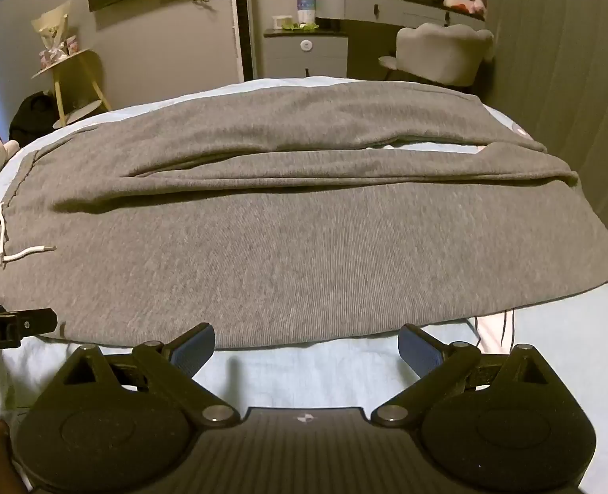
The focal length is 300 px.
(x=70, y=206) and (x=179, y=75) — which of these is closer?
(x=70, y=206)

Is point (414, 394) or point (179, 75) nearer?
point (414, 394)

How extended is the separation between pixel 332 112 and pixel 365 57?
125.3 centimetres

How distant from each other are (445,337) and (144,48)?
2155mm

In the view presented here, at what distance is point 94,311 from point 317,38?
1459 mm

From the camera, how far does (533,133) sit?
3.020 ft

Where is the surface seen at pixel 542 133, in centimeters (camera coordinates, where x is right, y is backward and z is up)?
(97.9, -85.7, 48.2)

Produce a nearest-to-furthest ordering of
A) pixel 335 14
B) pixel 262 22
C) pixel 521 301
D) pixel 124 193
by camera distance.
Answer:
1. pixel 521 301
2. pixel 124 193
3. pixel 335 14
4. pixel 262 22

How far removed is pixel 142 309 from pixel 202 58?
1898 mm

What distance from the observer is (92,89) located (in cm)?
141.5

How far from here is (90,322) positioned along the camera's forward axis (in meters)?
0.18

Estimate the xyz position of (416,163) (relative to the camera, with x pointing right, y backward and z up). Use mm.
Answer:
(118, -290, 89)

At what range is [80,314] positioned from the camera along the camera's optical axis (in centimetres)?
18.4

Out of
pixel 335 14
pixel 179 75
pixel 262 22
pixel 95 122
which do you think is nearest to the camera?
pixel 95 122

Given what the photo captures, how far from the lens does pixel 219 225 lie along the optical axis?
0.24 metres

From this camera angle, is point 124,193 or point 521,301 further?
point 124,193

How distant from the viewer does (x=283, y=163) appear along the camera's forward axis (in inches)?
10.97

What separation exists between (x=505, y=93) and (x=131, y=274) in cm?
160.0

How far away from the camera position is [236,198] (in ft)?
0.88

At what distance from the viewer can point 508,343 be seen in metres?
0.16

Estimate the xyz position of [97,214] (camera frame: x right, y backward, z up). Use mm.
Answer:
(-224, -265, 38)

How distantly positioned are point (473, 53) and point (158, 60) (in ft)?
5.97

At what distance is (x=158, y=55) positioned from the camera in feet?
4.79
